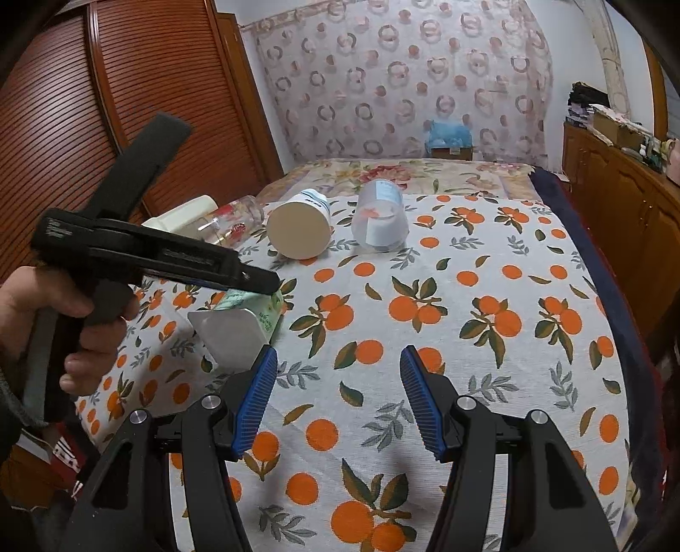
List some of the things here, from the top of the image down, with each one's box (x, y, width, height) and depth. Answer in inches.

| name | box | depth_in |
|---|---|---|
| blue plastic bag | [425, 121, 47, 33] | 64.0 |
| cardboard box | [431, 147, 42, 14] | 60.9 |
| clear plastic bottle | [351, 179, 58, 73] | 10.3 |
| beige cylindrical container | [267, 189, 65, 70] | 10.8 |
| clear plastic bottle | [177, 195, 87, 53] | 13.3 |

